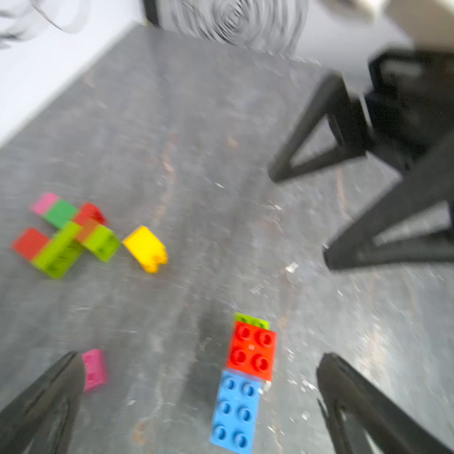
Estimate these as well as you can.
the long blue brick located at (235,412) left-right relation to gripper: Right.
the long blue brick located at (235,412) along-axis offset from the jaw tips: 57 millimetres.
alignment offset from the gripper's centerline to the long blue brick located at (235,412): Right 27 millimetres, down 127 millimetres.
